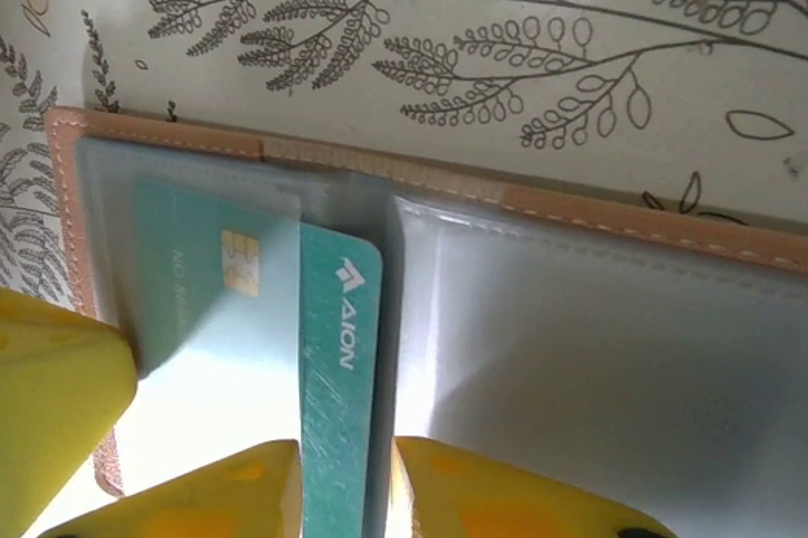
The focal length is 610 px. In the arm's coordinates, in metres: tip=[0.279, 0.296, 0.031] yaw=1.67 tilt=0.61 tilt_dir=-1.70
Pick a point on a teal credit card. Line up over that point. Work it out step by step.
Teal credit card: pixel (340, 264)
Where the gripper would land: (379, 434)
Gap right in the image ≈ -0.006 m
Gap up in the image ≈ 0.031 m
Image right, in the arm's axes = (cos(yaw), sin(yaw)) = (cos(1.67), sin(1.67)) = (-0.099, 0.995)
Image up, in the arm's axes = (-sin(yaw), cos(yaw)) = (-0.995, -0.099)
Move = gap right * image right + gap up * image up = -0.006 * (-0.099, 0.995) + 0.031 * (-0.995, -0.099) = (-0.030, -0.009) m
Goal = tip + move = (0.279, 0.296) + (-0.030, -0.009) = (0.249, 0.287) m
Distance to move = sqrt((-0.030)^2 + (-0.009)^2) = 0.031 m
Lined up to begin with (within 0.02 m)? 0.031 >= 0.02, so no
